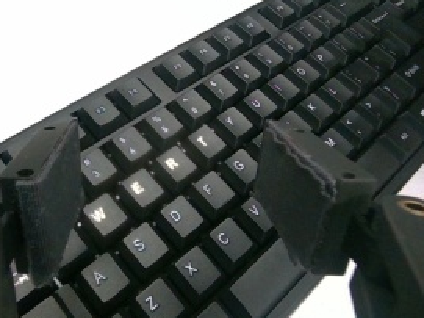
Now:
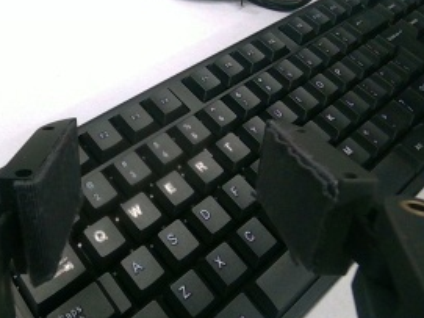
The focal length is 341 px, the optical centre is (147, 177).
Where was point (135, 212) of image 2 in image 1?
[98, 216]
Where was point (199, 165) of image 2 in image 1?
[169, 161]
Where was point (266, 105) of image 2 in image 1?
[244, 95]
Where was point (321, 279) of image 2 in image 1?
[301, 283]
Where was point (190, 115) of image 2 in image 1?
[160, 107]
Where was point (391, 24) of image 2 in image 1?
[377, 5]
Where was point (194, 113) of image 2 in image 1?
[165, 105]
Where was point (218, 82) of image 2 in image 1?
[192, 70]
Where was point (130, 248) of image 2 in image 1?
[94, 255]
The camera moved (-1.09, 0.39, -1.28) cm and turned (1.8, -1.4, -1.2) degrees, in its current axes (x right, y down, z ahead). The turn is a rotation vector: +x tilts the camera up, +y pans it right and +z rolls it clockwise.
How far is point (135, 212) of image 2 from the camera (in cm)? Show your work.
In image 1: (98, 216)
Lens distortion: small
Corrected for the turn = (98, 216) rotated by (-1.8, 1.4, 1.2) degrees = (105, 226)
Disparity in x = 105 - 135 = -30 px
Pixels from centre = 105 - 147 = -42 px
Depth = (focal length · move right - pixels from centre · move ahead) / disparity = (341 · (-1.09) - (-42) · (-1.28)) / (-30) = (-371.69 - 53.76) / (-30) = -425.45 / (-30) = 14.2 cm
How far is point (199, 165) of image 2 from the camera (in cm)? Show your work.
In image 1: (169, 161)
Lens distortion: small
Corrected for the turn = (169, 161) rotated by (-1.8, 1.4, 1.2) degrees = (178, 172)
Disparity in x = 178 - 199 = -21 px
Pixels from centre = 178 - 147 = 31 px
Depth = (focal length · move right - pixels from centre · move ahead) / disparity = (341 · (-1.09) - 31 · (-1.28)) / (-21) = (-371.69 - (-39.68)) / (-21) = -332.01 / (-21) = 15.8 cm
